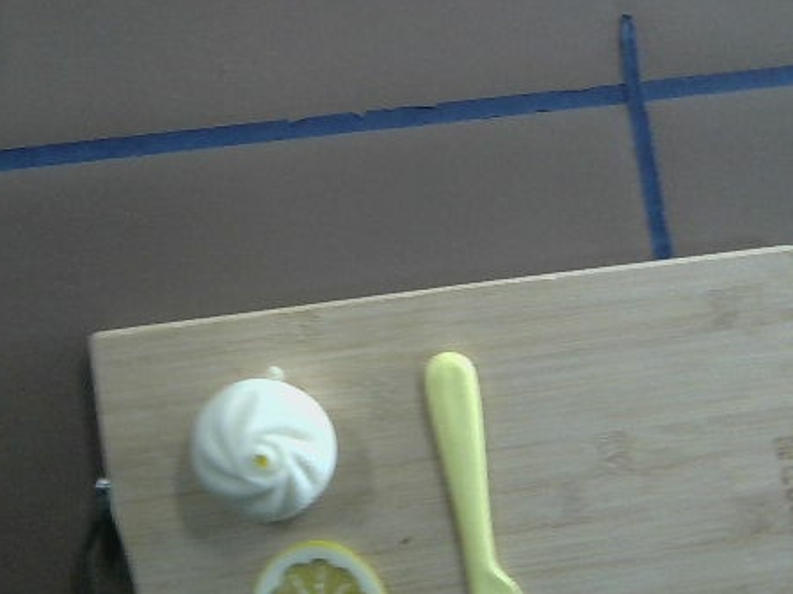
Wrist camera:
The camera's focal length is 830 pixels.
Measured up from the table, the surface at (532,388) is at 17 millimetres.
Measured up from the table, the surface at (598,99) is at 0 millimetres.
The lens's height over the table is 386 millimetres.
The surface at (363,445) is 17 millimetres above the table.
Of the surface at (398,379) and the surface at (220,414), the surface at (220,414) is higher.
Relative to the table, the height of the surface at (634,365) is 17 millimetres.
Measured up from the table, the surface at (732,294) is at 16 millimetres.
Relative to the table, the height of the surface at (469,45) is 0 millimetres.
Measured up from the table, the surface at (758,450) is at 16 millimetres.
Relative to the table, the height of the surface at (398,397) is 17 millimetres.
